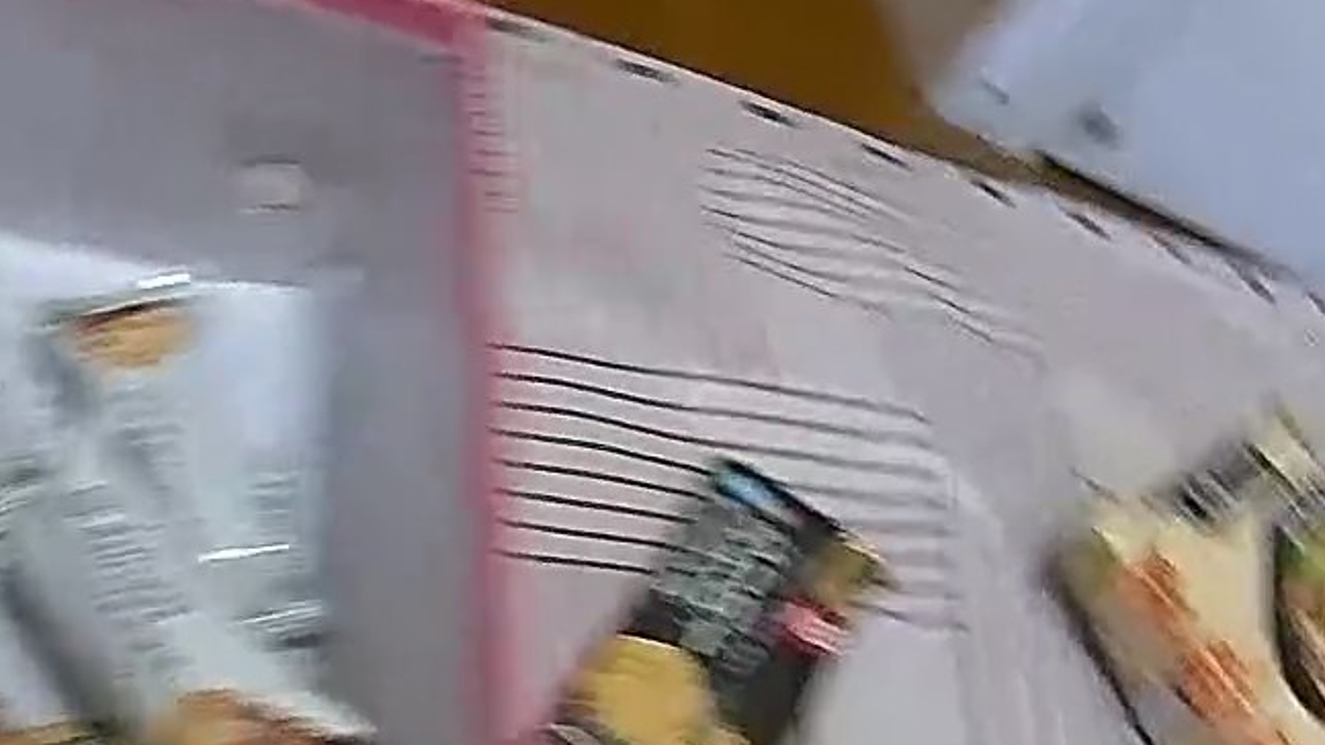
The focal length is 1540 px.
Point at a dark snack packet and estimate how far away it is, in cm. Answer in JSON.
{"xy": [719, 664], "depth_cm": 39.0}
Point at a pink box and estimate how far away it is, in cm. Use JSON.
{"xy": [469, 561], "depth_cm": 27.4}
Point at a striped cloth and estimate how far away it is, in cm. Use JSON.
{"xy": [934, 357], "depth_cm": 50.4}
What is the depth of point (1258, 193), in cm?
151.3
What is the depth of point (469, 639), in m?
0.267
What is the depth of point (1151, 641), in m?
0.439
